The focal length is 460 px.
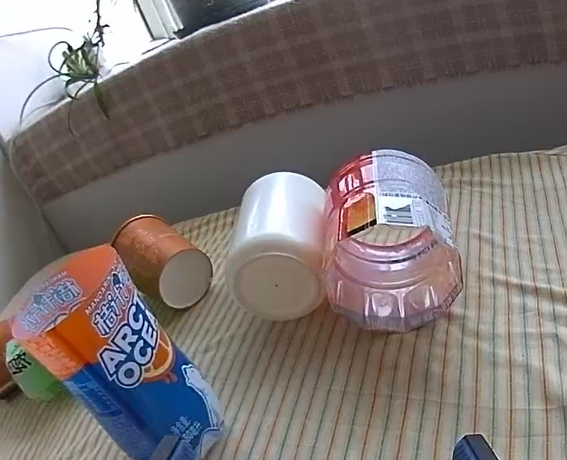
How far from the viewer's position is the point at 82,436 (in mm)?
295

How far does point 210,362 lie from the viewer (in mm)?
311

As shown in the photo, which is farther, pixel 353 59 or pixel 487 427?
pixel 353 59

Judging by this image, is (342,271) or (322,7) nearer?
(342,271)

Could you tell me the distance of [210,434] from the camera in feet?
0.787

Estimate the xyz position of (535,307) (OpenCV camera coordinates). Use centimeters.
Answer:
(14.9, 4.1, 24.5)

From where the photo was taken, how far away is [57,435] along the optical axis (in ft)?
1.009

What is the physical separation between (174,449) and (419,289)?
0.186 m

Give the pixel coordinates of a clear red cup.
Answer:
(392, 242)

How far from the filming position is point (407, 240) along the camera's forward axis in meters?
0.239

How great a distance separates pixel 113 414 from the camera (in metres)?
0.206

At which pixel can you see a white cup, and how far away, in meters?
(276, 252), 0.285 meters

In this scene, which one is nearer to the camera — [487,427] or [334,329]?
[487,427]

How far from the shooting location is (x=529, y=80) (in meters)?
0.445

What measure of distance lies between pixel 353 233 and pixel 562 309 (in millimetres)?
132

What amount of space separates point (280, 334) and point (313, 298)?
34 millimetres

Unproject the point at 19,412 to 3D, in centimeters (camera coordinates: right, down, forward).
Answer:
(-24.6, 15.2, 35.1)

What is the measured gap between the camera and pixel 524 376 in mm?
208

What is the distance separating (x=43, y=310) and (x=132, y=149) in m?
0.475
